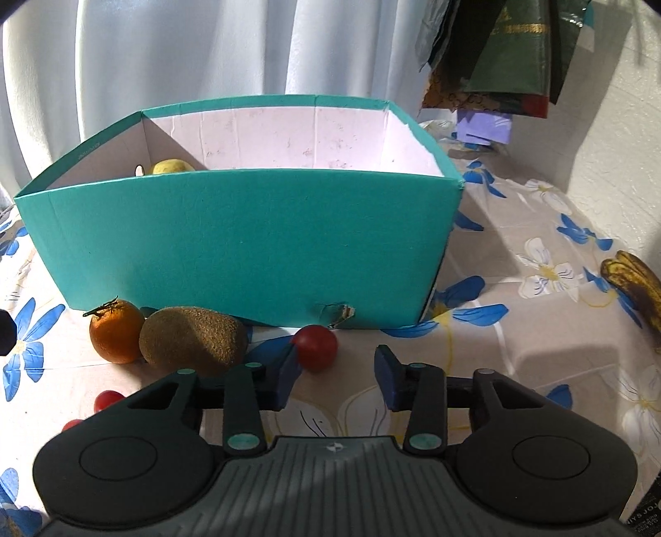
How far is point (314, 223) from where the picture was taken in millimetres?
140

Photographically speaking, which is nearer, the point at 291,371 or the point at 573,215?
the point at 291,371

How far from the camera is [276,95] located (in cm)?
27.0

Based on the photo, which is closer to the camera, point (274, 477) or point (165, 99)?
point (274, 477)

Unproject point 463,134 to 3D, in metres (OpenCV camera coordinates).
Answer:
(0.181, -0.202, 0.373)

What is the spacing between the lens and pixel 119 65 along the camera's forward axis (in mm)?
276

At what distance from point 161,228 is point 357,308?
0.119 m

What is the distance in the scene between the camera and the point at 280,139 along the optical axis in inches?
11.93

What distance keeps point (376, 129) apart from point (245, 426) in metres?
0.308

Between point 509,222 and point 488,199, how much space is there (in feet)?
0.162

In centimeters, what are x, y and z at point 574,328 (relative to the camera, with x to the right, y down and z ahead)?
(20.5, 4.3, 20.2)

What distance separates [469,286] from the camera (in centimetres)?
23.1

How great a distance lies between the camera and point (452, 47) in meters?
0.273

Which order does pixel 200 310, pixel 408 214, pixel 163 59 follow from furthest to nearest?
pixel 163 59 > pixel 200 310 > pixel 408 214

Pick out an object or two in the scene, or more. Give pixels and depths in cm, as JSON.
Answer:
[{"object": "tangerine", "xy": [116, 331], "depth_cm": 14.6}, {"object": "cherry tomato", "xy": [316, 345], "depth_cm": 16.3}, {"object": "kiwi", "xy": [192, 341], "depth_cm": 14.5}]

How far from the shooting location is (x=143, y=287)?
0.165 meters

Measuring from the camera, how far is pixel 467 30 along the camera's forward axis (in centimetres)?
24.5

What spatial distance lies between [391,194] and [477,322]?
0.125 meters
